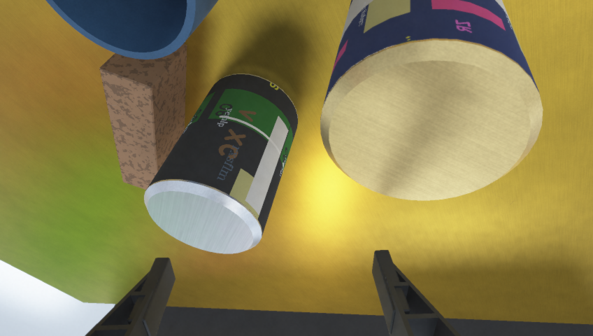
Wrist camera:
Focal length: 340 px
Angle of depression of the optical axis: 40°
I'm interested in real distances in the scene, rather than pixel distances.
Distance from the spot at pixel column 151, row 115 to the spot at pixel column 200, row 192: 8.2cm
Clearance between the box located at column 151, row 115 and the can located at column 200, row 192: 2.0cm
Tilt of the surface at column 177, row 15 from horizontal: 88°
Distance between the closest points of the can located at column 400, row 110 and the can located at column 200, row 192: 6.5cm
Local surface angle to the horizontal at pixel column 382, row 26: 90°
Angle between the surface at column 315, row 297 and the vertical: 90°
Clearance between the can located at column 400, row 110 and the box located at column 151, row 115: 11.7cm
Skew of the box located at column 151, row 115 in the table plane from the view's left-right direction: 74°
